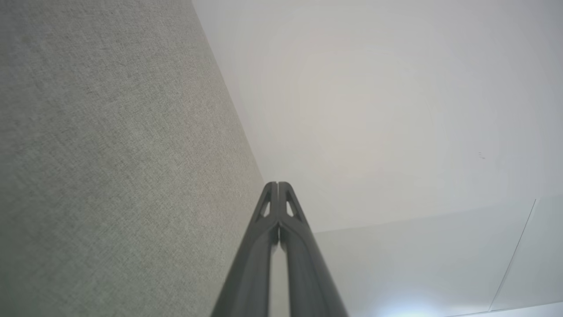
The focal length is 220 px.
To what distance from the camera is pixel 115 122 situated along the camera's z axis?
6.23 inches

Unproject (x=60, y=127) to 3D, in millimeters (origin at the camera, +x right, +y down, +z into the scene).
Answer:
(-134, -25, 124)

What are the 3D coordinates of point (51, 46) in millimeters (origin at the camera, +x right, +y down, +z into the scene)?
(-144, -77, 125)

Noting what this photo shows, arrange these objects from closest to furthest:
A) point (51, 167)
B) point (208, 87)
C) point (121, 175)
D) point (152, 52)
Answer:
point (51, 167) → point (121, 175) → point (152, 52) → point (208, 87)

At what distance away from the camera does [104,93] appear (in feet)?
0.508

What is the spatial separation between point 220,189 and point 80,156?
16.0 centimetres

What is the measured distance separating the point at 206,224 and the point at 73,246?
0.124 m

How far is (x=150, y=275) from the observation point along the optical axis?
164 millimetres

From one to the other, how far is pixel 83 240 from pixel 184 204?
0.293 ft

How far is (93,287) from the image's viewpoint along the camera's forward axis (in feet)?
0.416

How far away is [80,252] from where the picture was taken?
12.4 centimetres

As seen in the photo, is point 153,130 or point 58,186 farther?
point 153,130

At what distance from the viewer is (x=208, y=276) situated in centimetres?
22.4

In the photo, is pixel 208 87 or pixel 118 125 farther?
pixel 208 87

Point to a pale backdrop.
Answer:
(374, 110)

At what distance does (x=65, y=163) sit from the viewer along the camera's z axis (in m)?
0.124

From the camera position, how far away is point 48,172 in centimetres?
11.5

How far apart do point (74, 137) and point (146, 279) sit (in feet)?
0.369
